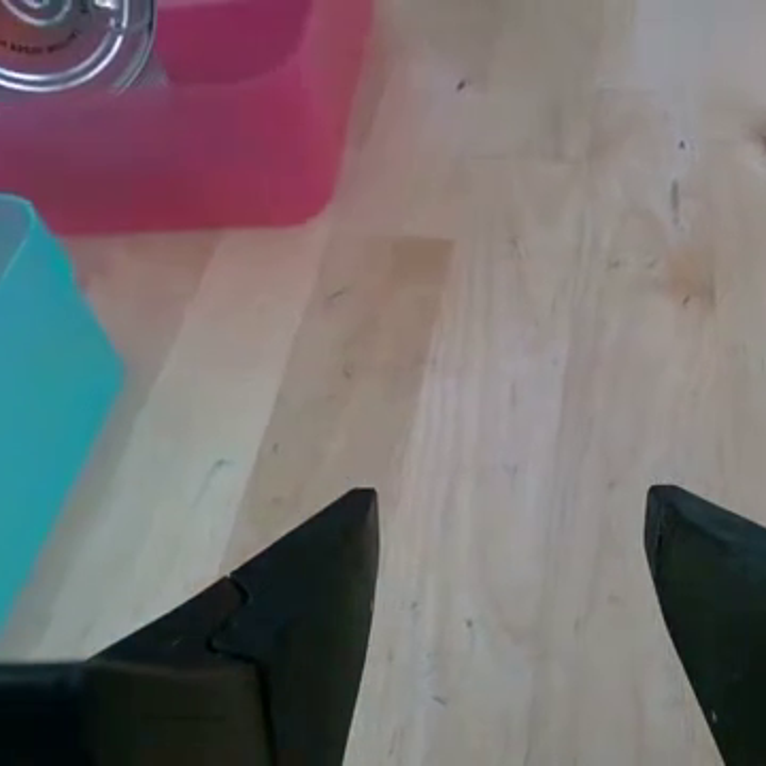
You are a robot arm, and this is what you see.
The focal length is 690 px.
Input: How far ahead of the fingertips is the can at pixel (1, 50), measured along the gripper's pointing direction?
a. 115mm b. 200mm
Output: b
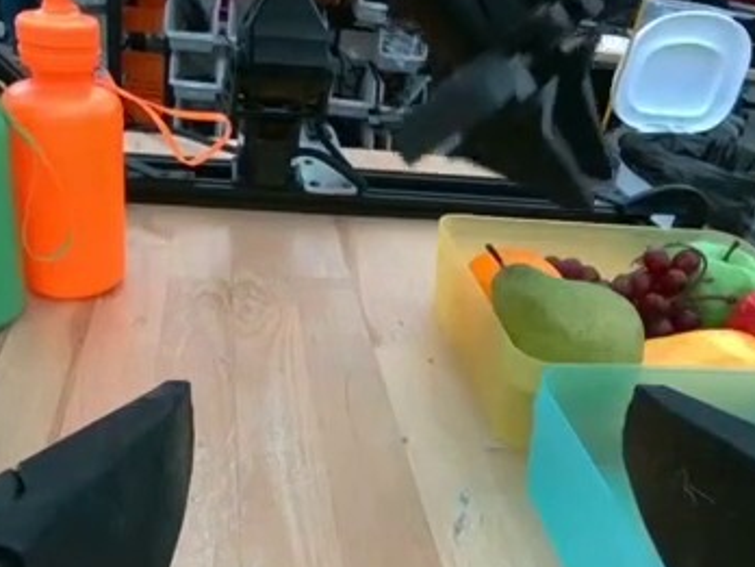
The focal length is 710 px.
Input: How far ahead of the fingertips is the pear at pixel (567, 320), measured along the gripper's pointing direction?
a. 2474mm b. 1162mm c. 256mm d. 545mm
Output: c
